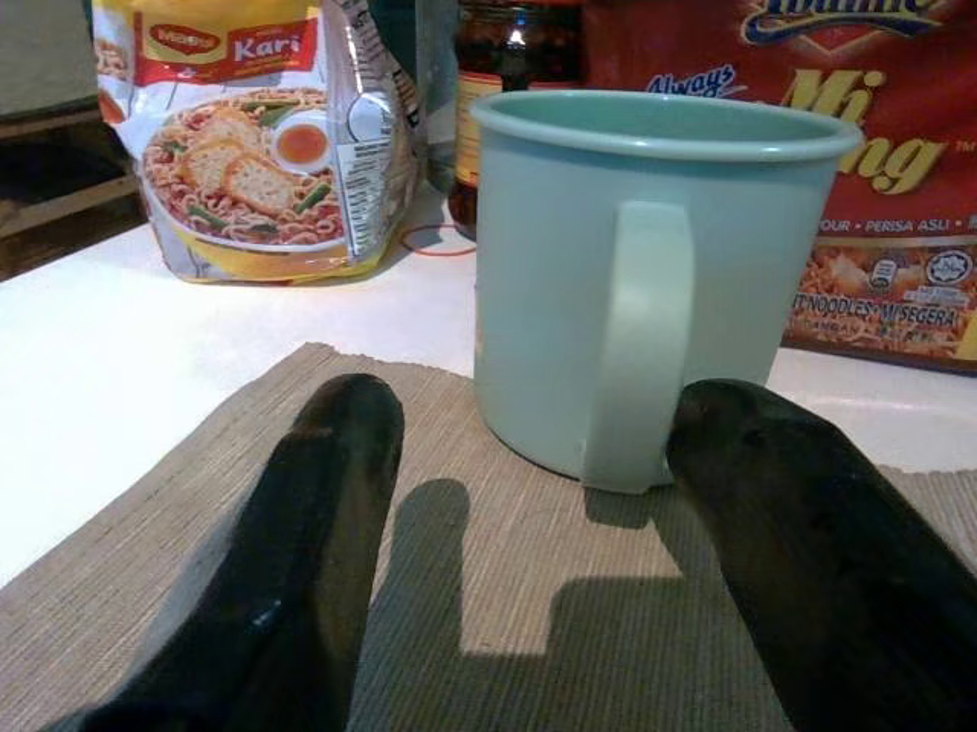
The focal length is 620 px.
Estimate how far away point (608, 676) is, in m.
0.105
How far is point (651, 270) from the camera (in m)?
0.097
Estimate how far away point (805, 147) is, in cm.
10.6
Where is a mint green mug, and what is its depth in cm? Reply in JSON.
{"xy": [657, 275], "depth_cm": 9.6}
